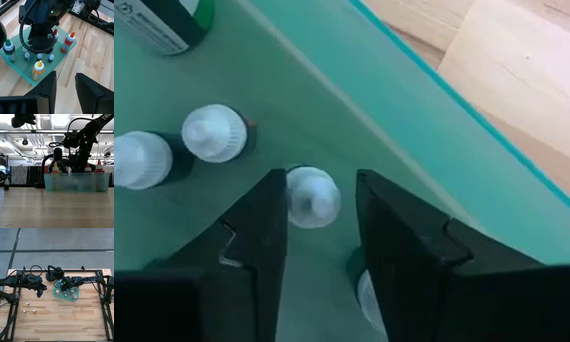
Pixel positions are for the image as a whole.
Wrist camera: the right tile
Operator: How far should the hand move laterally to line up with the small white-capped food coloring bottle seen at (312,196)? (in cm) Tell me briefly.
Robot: Just about 0.6 centimeters to the left.
